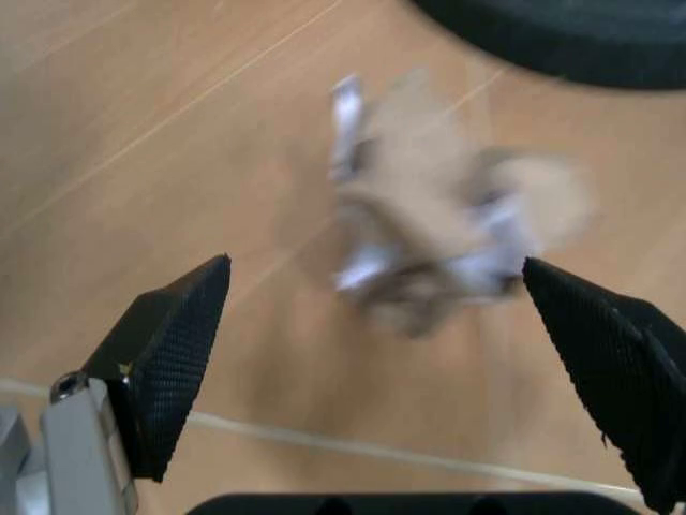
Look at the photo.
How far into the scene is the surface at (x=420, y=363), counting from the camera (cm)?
19.8 cm.
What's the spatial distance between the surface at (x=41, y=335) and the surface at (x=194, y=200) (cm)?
11.4 cm.
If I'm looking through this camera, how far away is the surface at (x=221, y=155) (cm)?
26.8 cm.
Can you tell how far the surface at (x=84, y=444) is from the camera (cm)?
6.1 cm.
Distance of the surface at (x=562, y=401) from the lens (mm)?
185 mm.
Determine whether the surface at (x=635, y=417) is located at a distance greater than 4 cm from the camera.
Yes.
